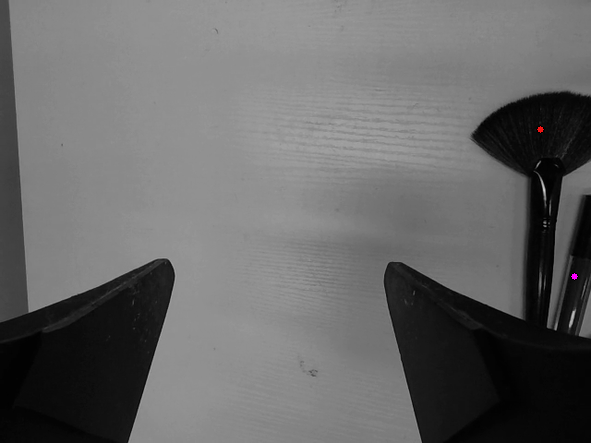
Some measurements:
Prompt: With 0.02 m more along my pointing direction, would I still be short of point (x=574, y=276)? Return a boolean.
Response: True

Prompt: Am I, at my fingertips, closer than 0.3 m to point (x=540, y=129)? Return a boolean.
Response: True

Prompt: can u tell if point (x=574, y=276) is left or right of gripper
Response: Right.

